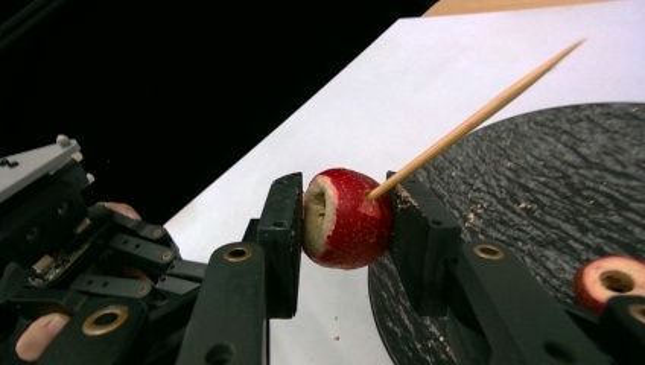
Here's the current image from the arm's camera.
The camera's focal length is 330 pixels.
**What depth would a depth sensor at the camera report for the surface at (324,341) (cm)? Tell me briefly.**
Depth: 22.6 cm.

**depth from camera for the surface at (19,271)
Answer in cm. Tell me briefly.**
Estimated at 19.8 cm.

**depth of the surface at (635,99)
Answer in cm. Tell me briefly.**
It's roughly 22.0 cm from the lens.

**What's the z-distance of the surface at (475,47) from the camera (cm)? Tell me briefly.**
About 36.5 cm from the camera.

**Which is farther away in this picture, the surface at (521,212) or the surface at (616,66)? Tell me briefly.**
I think the surface at (616,66).

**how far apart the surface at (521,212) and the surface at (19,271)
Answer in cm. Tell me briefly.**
Somewhere around 30.6 cm.

